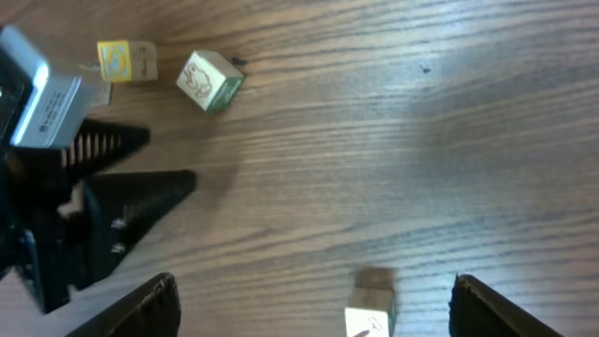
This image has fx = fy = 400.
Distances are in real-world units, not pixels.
Operator: how far is it pixel (x=453, y=163) to pixel (x=490, y=226)
Robot: 49 mm
Operator: Hey, which is nearer the camera, pixel (x=53, y=237) or pixel (x=490, y=226)?
Robot: Pixel (x=53, y=237)
Operator: Which one is farther, camera-wise: pixel (x=453, y=163) or pixel (x=59, y=319)?
Robot: Pixel (x=59, y=319)
Operator: Of pixel (x=200, y=205) and pixel (x=482, y=40), which one is farther from the camera?
Robot: Pixel (x=200, y=205)
